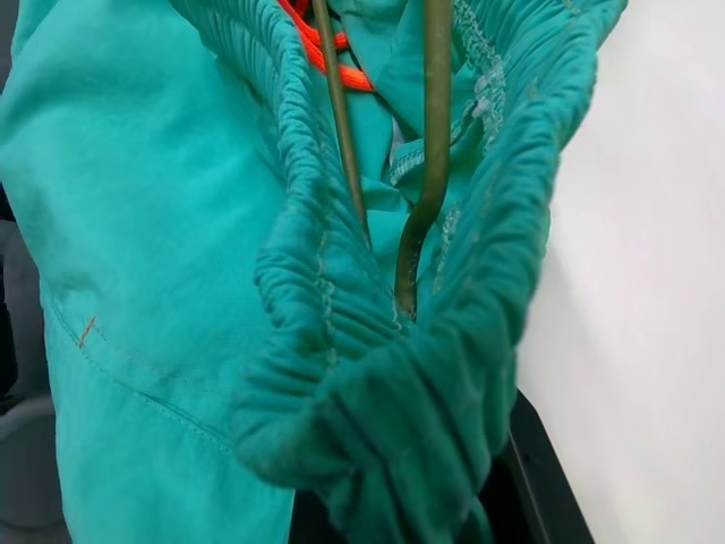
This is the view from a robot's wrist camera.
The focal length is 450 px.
(1) Find the real distance, not the image one, between point [83, 266] and point [649, 332]. Measure in metres.
Solution: 0.179m
(2) Of point [696, 279] and point [83, 266], which has the smaller depth?
Solution: point [83, 266]
(3) Point [397, 207]: less than 0.24m from camera? Yes or no?
Solution: yes
(4) Which is the far one, point [534, 467] or point [648, 517]?
Solution: point [648, 517]
(5) Could you estimate how far point [649, 332] is from the camera? Measure in metres.
Solution: 0.150m
